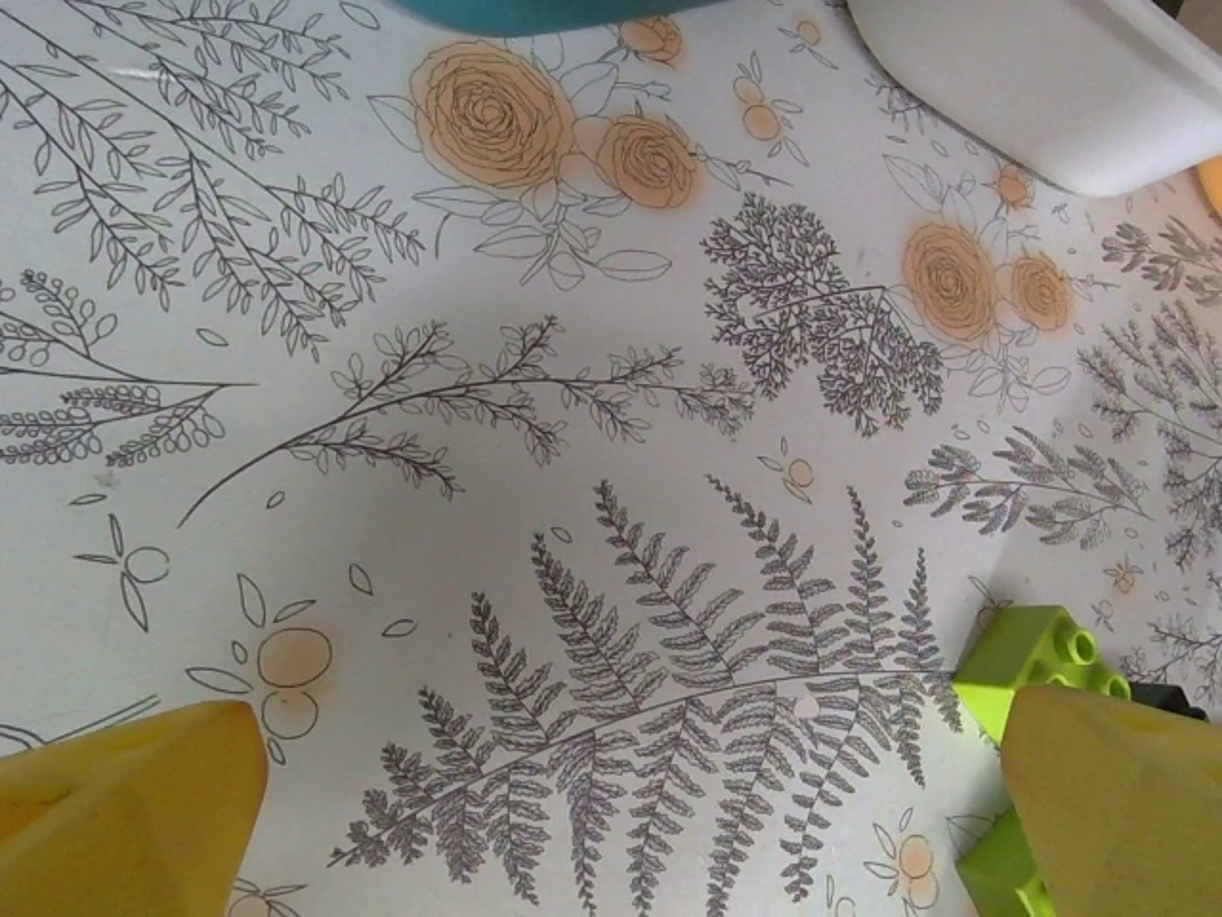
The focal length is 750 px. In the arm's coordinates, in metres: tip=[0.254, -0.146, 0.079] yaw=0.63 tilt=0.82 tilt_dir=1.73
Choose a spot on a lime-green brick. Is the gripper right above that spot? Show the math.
Lime-green brick: pixel (1033, 644)
Going straight down, the gripper lands at: (493, 704)
Offset right in the image ≈ 0.136 m
Offset up in the image ≈ 0.010 m
Image right, in the arm's axes = (cos(yaw), sin(yaw)) = (cos(0.63), sin(0.63)) = (0.808, 0.589)
Image up, in the arm's axes = (-sin(yaw), cos(yaw)) = (-0.589, 0.808)
Move = offset right * image right + offset up * image up = 0.136 * (0.808, 0.589) + 0.010 * (-0.589, 0.808) = (0.104, 0.088) m
New position = tip + move = (0.254, -0.146) + (0.104, 0.088) = (0.358, -0.058) m
Distance to move = sqrt(0.104^2 + 0.088^2) = 0.136 m
Lined up (within 0.02 m)? 0.136 >= 0.02, so no
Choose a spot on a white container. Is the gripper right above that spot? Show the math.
White container: pixel (1096, 94)
Going straight down, the gripper lands at: (493, 704)
Offset right in the image ≈ 0.166 m
Offset up in the image ≈ 0.168 m
Image right, in the arm's axes = (cos(yaw), sin(yaw)) = (cos(0.63), sin(0.63)) = (0.808, 0.589)
Image up, in the arm's axes = (-sin(yaw), cos(yaw)) = (-0.589, 0.808)
Move = offset right * image right + offset up * image up = 0.166 * (0.808, 0.589) + 0.168 * (-0.589, 0.808) = (0.035, 0.234) m
New position = tip + move = (0.254, -0.146) + (0.035, 0.234) = (0.289, 0.088) m
Distance to move = sqrt(0.035^2 + 0.234^2) = 0.237 m
Lined up (within 0.02 m)? 0.237 >= 0.02, so no
